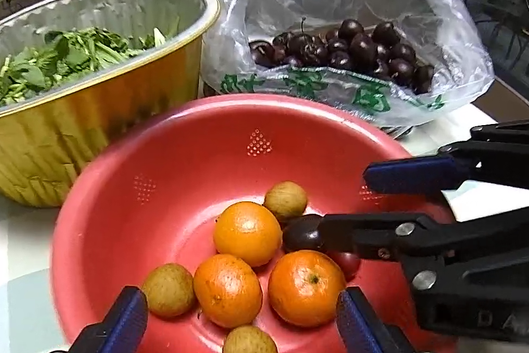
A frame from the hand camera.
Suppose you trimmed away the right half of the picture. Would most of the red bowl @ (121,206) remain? yes
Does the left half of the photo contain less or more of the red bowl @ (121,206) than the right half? more
